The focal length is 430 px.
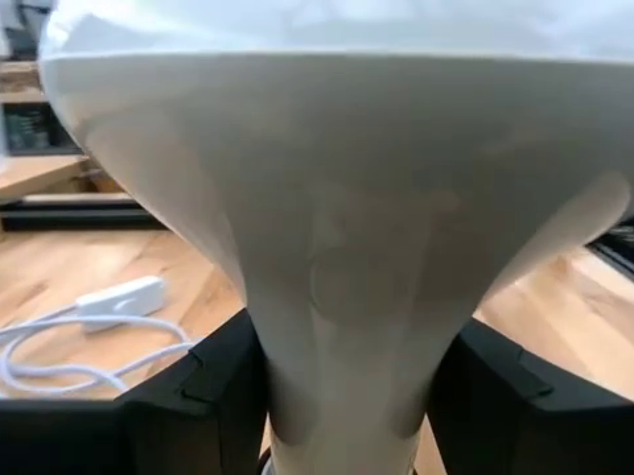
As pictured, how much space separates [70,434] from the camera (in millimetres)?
34

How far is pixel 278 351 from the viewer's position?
74 mm

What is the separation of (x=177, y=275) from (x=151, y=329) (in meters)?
0.092

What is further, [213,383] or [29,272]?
[29,272]

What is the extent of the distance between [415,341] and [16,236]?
0.584m

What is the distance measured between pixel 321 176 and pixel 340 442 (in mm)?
56

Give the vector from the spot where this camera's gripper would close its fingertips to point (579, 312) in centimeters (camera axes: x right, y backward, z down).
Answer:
(19.2, -21.8, 3.7)

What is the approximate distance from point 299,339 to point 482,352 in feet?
0.102

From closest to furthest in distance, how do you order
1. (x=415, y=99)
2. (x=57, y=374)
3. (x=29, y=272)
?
(x=415, y=99), (x=57, y=374), (x=29, y=272)

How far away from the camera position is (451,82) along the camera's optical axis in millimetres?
45

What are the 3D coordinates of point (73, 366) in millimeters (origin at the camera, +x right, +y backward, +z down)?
(-158, -271, 83)

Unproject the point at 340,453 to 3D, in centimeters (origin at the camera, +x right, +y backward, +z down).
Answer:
(0.4, -8.4, 4.3)

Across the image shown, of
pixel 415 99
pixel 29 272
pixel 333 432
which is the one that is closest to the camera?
pixel 415 99

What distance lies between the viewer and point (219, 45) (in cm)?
4.7

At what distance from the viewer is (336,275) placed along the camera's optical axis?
0.060 m

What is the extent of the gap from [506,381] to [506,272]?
0.054 feet

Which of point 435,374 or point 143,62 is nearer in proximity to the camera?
point 143,62

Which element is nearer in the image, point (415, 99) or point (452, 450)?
point (415, 99)

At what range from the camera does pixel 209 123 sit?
0.164ft

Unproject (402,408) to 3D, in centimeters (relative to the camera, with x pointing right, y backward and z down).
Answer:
(1.6, -8.0, 3.2)

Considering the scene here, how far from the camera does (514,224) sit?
0.055 meters

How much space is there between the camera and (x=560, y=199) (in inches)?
2.09

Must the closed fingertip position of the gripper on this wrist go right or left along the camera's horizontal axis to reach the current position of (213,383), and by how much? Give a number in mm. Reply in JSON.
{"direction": "left", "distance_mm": 23}

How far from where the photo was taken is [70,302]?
0.355 metres

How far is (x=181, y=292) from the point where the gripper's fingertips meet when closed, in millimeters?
288

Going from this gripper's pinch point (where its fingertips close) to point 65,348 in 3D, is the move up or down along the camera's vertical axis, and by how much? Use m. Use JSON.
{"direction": "down", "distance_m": 0.058}

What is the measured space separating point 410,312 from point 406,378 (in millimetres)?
17
